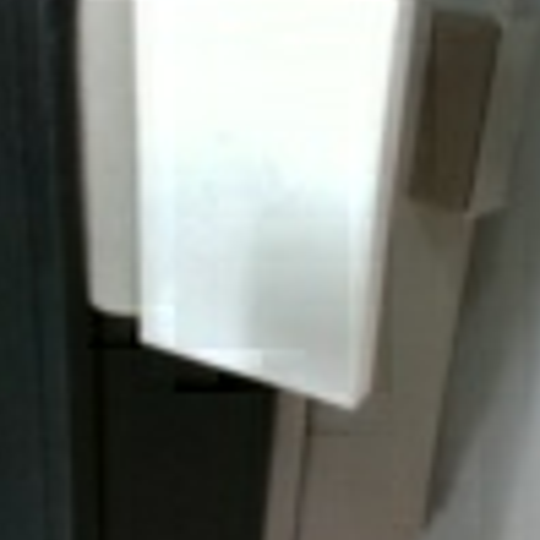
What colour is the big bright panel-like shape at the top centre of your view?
White
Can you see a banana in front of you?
No, there is no banana in view.
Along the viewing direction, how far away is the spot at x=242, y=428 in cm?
14.8cm.
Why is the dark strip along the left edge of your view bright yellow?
The strip along the left edge isn't yellow; it is a dark, bluish-black colour.
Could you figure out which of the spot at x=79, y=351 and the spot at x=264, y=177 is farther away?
The spot at x=79, y=351.
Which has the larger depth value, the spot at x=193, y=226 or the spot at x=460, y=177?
The spot at x=460, y=177.
